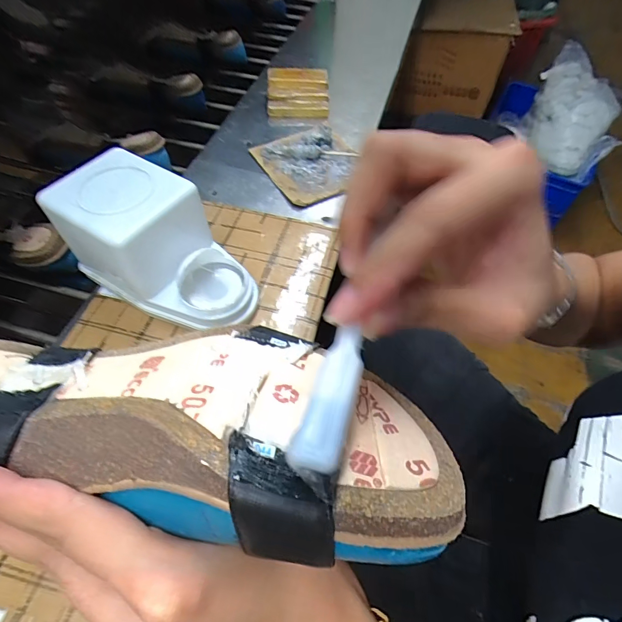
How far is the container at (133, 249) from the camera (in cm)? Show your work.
Edges: (105, 151), (218, 327)
Physical span ≈ 20.2 cm
Span in the image = √((218 - 105)² + (327 - 151)²) = 209 px
Focal length ≈ 370 px
Distance from the camera = focal length · physical span / span in the image = 370 · 20.2 / 209 = 35.8 cm
